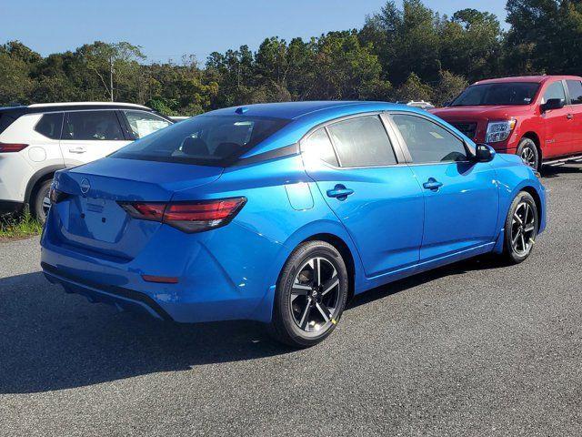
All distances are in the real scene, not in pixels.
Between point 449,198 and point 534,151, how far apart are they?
6929 mm

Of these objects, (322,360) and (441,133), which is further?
(441,133)

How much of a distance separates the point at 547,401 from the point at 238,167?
7.25ft

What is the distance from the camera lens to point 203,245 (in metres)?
3.88

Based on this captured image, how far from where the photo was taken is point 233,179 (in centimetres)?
410

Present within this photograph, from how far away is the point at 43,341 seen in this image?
4656 millimetres

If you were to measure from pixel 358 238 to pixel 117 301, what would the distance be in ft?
5.46

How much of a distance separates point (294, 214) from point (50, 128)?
5.70 m

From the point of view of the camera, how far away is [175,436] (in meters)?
3.35

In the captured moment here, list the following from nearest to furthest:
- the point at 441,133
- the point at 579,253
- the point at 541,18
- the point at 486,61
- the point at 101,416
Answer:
the point at 101,416 → the point at 441,133 → the point at 579,253 → the point at 541,18 → the point at 486,61

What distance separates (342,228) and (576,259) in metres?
3.41

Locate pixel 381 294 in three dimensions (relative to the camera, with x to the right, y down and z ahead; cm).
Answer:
(76, 64, 573)

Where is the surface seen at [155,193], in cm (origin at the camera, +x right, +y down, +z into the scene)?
(-78, -15, 396)

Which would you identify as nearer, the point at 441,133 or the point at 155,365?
the point at 155,365

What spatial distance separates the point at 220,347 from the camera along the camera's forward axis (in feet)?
15.0

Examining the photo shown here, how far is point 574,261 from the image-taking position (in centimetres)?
674

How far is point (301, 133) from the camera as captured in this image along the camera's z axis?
462cm

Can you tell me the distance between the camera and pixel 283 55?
65.9 m

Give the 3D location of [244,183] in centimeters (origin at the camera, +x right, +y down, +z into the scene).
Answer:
(-28, -21, 411)

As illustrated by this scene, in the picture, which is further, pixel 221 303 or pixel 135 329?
pixel 135 329

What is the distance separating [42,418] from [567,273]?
4.75 metres

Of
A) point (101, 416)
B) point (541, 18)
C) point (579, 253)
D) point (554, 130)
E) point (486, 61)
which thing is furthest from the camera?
point (486, 61)

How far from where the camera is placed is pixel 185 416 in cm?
357
